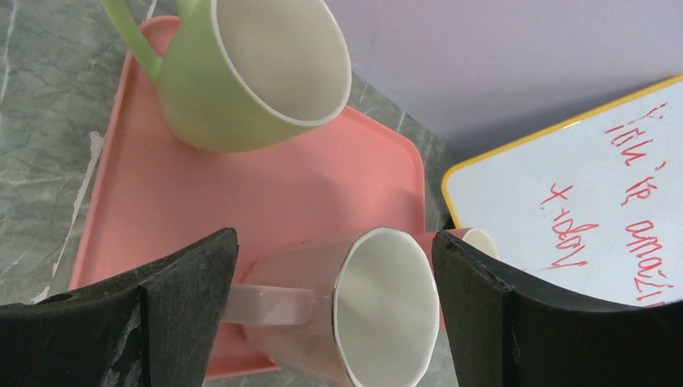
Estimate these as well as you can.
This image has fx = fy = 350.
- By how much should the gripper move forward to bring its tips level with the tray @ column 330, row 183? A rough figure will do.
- About 13 centimeters, forward only.
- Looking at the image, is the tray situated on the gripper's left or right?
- For the tray, it's left.
